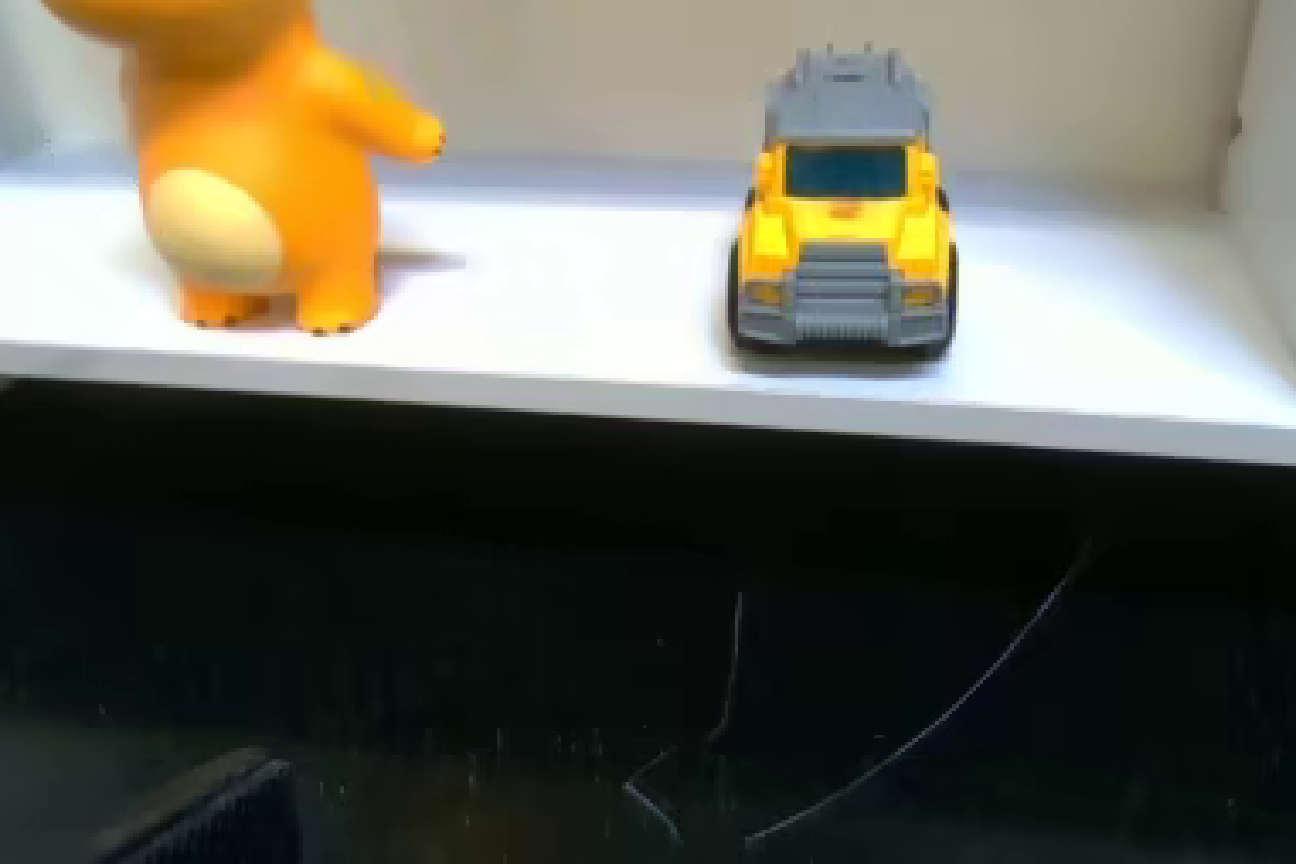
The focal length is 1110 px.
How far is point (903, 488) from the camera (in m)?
0.420
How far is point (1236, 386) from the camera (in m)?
0.296
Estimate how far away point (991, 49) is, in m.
0.425
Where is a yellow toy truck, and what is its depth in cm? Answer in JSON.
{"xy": [841, 280], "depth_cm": 27.9}
